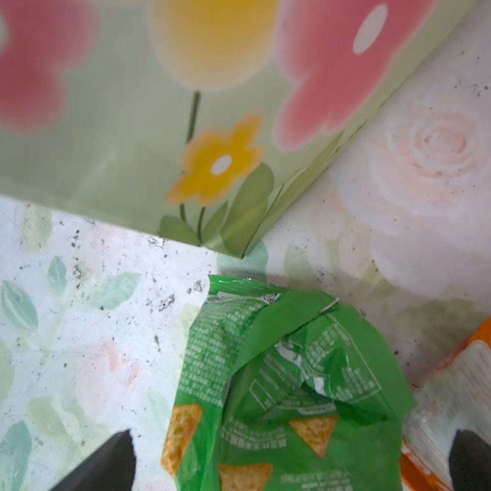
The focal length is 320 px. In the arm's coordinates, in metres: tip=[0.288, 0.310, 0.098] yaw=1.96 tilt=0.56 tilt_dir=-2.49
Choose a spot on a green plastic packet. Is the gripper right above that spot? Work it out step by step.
Green plastic packet: pixel (293, 403)
Spot straight below the gripper: (303, 406)
Offset right in the picture ≈ -0.004 m
Offset up in the picture ≈ 0.000 m
Picture right, in the arm's axes = (cos(yaw), sin(yaw)) = (cos(1.96), sin(1.96)) = (-0.379, 0.925)
Picture up, in the arm's axes = (-sin(yaw), cos(yaw)) = (-0.925, -0.379)
Move = offset right * picture right + offset up * picture up = -0.004 * (-0.379, 0.925) + 0.000 * (-0.925, -0.379) = (0.002, -0.004) m
New position = tip + move = (0.288, 0.310) + (0.002, -0.004) = (0.290, 0.306) m
Length of the move = sqrt(0.002^2 + (-0.004)^2) = 0.004 m
Lined up (within 0.02 m)? 0.004 < 0.02, so yes
